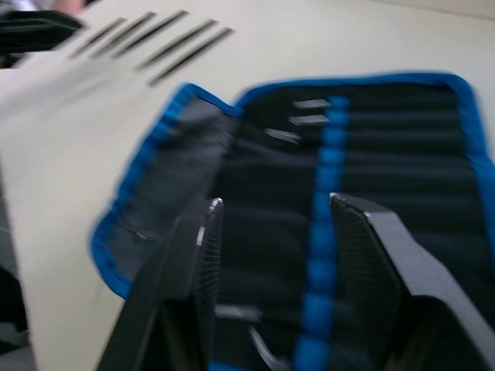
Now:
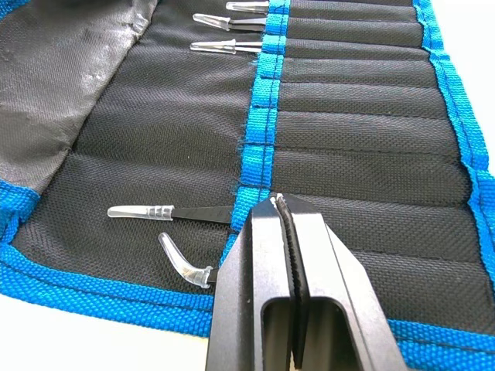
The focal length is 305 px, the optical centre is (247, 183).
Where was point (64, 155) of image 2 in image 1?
hidden
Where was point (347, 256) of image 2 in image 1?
on the gripper
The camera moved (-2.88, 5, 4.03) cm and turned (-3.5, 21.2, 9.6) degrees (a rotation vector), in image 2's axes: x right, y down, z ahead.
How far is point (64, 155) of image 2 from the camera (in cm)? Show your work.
Same point in image 1: hidden, so can't triangulate
Depth by eye: about 11.8 cm
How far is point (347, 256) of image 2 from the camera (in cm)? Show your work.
Same point in image 1: it moves with the camera, so can't triangulate
Depth by eye: about 6.9 cm
